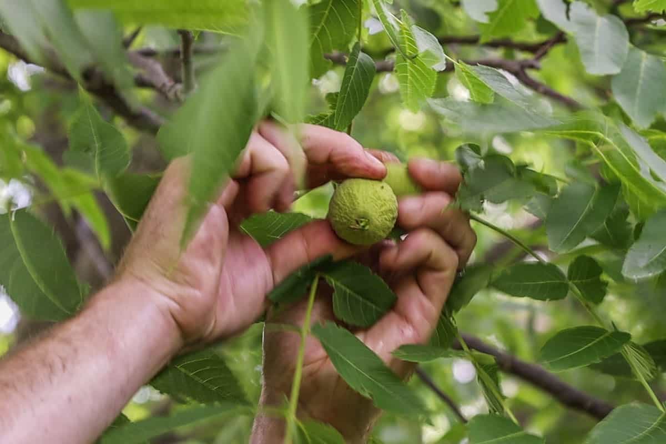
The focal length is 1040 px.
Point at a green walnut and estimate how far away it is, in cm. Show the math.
Location: (363, 211)
Edges: (328, 220), (397, 202)
Size in the image = √((397 - 328)² + (220 - 202)²) = 71 px
True size ≈ 4.2 cm
Depth = focal length × true size / size in the image = 1040 × 4.2 / 71 = 61.5 cm
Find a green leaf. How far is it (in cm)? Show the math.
Location: (213, 129)
Edges: (182, 243), (246, 39)
Size in the image = √((246 - 182)² + (243 - 39)²) = 214 px
True size ≈ 8.3 cm
Depth = focal length × true size / size in the image = 1040 × 8.3 / 214 = 40.3 cm
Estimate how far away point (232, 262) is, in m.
0.629
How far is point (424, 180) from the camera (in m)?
0.640
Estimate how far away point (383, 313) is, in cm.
65.0
